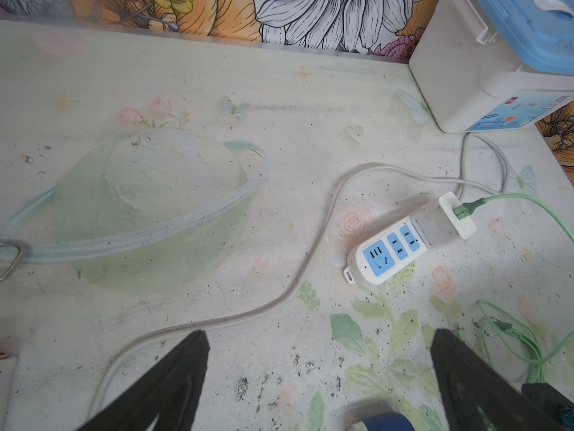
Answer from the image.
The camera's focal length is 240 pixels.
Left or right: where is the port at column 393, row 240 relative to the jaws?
right
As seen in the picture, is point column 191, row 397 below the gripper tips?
yes
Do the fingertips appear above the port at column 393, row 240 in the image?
no
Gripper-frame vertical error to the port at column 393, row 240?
down: 9.4 cm
